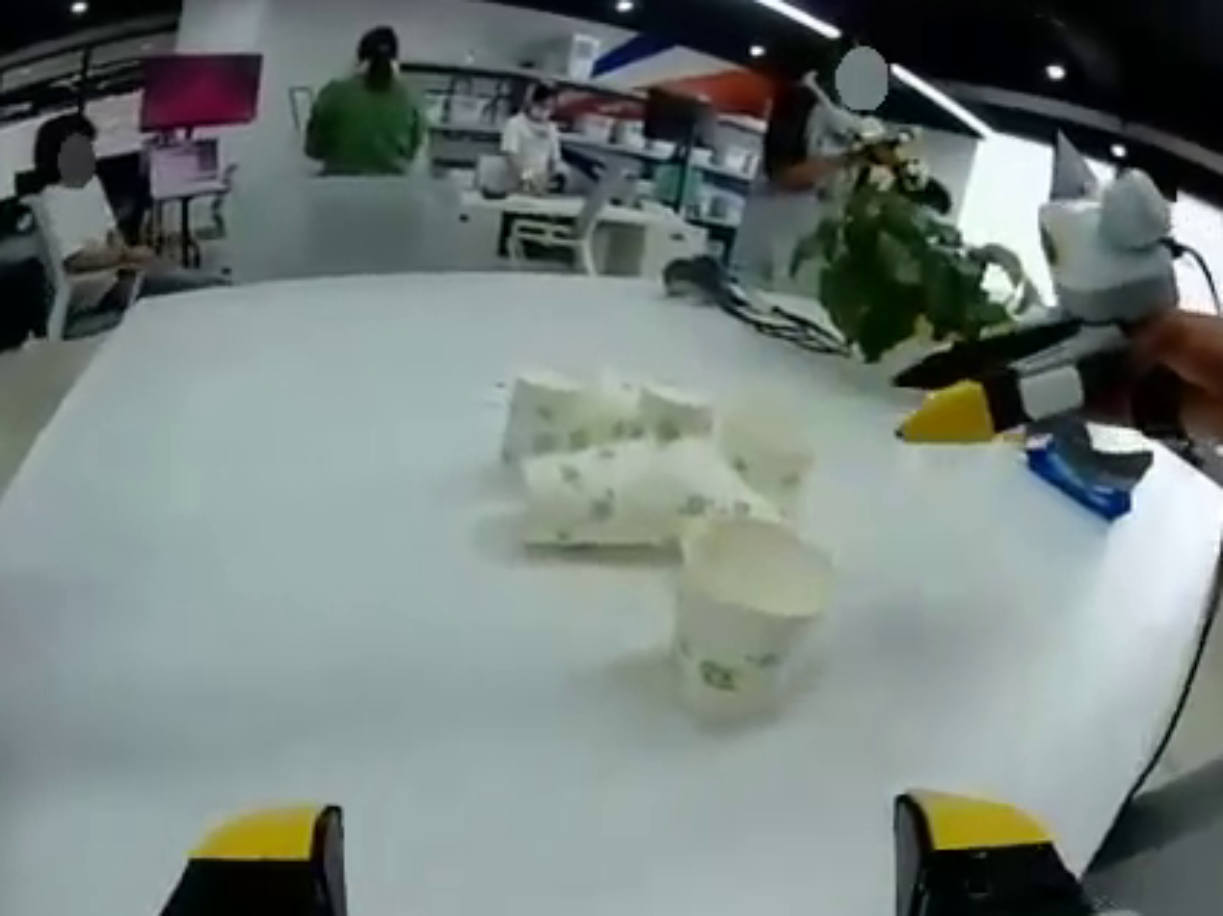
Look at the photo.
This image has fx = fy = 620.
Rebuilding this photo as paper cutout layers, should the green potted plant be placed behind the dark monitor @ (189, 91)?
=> No.
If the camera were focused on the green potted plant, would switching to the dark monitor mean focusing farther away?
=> Yes.
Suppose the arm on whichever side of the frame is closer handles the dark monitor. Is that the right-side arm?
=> No.
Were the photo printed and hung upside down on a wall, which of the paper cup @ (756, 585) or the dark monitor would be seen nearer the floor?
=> The dark monitor.
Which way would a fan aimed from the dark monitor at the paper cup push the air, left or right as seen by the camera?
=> Right.
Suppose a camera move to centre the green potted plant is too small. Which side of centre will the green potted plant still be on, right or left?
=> Right.
